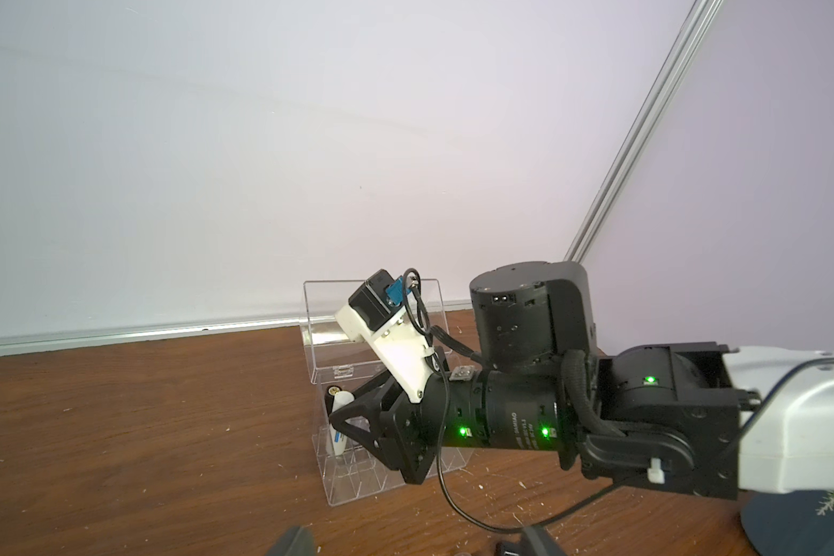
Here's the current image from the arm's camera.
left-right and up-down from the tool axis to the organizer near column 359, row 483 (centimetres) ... left: 5.8 / down: 24.0
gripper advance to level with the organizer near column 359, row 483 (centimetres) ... 22.7
